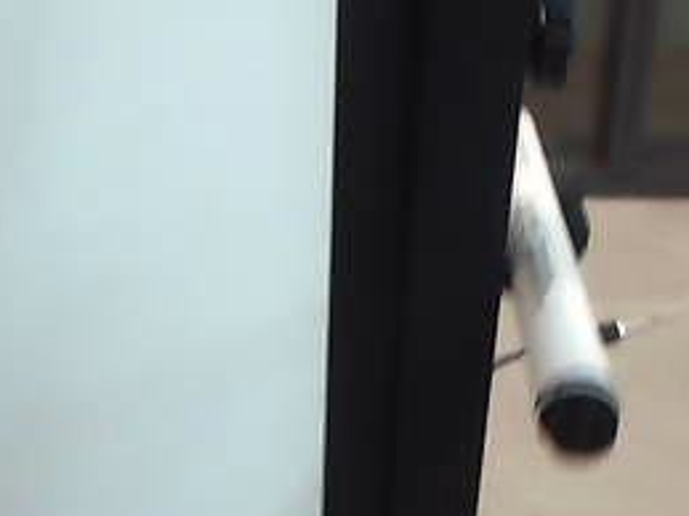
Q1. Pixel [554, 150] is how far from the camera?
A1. approx. 190.4 centimetres

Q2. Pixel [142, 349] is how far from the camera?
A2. approx. 27.6 centimetres

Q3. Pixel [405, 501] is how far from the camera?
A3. approx. 28.4 centimetres

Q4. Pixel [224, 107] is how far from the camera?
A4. approx. 24.7 centimetres

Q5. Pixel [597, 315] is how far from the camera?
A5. approx. 165.4 centimetres

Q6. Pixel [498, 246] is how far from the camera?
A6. approx. 25.0 centimetres

